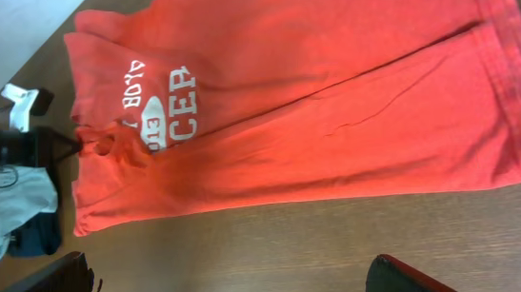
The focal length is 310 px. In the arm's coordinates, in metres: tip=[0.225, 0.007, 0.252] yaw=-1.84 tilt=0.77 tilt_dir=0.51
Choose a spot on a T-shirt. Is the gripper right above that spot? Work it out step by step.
T-shirt: at (270, 94)
Where the gripper would land: (376, 210)
Offset right in the image ≈ -0.115 m
Offset up in the image ≈ 0.136 m
Image right, in the arm's axes = (cos(yaw), sin(yaw)) = (cos(-1.84), sin(-1.84)) = (-0.266, -0.964)
Image up, in the arm's axes = (-sin(yaw), cos(yaw)) = (0.964, -0.266)
Move = offset right × image right + offset up × image up = -0.115 × (-0.266, -0.964) + 0.136 × (0.964, -0.266) = (0.162, 0.075) m
New position = tip + move = (0.225, 0.007) + (0.162, 0.075) = (0.387, 0.082) m
Distance to move = √(0.162² + 0.075²) = 0.179 m
Lined up (within 0.02 m)? 0.179 ≥ 0.02, so no
